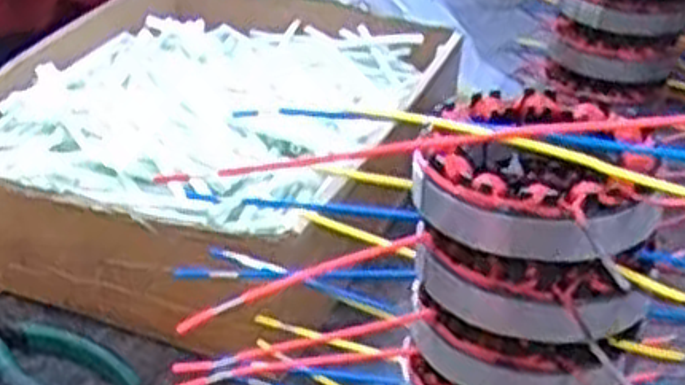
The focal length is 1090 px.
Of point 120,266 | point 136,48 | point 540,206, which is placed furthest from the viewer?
point 136,48

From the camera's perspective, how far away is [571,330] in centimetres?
37.5

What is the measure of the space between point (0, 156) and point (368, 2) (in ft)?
1.01

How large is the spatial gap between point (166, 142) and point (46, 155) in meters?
0.07

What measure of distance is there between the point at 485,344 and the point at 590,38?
1.309 ft

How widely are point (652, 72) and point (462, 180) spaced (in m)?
0.41

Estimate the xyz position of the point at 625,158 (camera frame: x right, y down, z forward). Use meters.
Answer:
(0.099, -0.012, 0.389)

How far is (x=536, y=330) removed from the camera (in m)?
0.38

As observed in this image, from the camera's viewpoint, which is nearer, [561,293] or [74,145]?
[561,293]

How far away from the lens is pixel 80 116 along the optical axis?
2.028 ft

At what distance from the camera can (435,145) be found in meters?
0.39

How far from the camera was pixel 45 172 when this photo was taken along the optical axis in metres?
0.58

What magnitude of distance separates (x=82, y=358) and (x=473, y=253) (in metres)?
0.26

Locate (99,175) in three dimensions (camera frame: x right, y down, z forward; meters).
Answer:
(-0.131, -0.009, 0.583)

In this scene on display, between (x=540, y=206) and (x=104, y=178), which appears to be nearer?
(x=540, y=206)

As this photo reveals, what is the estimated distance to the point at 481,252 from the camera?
0.39 meters

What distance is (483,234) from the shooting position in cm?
38.7

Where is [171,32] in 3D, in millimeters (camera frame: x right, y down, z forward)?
(-119, -111, 749)

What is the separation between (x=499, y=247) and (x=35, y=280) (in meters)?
0.31

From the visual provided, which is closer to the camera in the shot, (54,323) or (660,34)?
(54,323)

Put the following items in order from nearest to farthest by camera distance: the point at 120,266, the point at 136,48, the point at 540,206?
the point at 540,206, the point at 120,266, the point at 136,48

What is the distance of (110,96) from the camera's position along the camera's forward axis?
642 millimetres

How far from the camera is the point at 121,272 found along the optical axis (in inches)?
22.44
